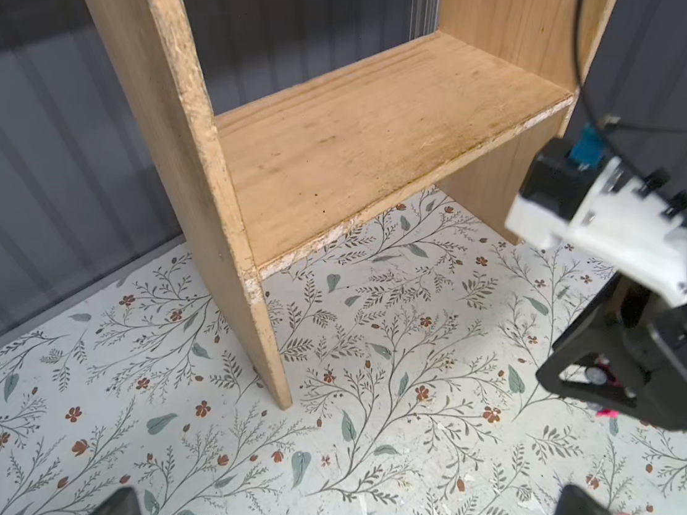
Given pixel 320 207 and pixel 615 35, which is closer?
pixel 320 207

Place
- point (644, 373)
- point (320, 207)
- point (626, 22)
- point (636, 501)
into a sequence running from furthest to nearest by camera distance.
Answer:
point (626, 22)
point (636, 501)
point (320, 207)
point (644, 373)

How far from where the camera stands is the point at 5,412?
45.9cm

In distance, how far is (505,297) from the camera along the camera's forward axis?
53.7 centimetres

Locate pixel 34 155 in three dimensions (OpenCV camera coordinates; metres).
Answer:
(-0.345, -0.106, 0.473)

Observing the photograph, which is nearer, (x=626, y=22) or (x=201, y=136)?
(x=201, y=136)

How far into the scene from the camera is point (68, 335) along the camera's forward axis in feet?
1.710

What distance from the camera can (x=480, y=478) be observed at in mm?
401

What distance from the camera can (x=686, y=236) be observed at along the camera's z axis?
0.701 feet

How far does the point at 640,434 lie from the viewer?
421 mm

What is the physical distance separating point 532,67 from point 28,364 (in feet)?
2.176

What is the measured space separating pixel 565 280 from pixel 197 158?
50.1cm

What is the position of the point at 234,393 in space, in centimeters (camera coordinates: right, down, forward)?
(-12.2, 14.4, 46.5)

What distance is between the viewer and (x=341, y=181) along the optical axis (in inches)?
14.03

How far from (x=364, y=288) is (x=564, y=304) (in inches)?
10.03

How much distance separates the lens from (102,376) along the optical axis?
0.484 meters

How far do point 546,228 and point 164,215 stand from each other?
553mm

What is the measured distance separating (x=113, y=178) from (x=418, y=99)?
39.5 centimetres

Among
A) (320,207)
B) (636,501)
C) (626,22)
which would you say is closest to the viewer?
(320,207)

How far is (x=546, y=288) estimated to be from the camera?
1.786 ft

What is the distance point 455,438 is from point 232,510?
23.0 cm

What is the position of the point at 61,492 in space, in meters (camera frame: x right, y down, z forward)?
(-0.277, 0.217, 0.405)

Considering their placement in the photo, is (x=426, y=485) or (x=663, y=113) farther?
(x=663, y=113)
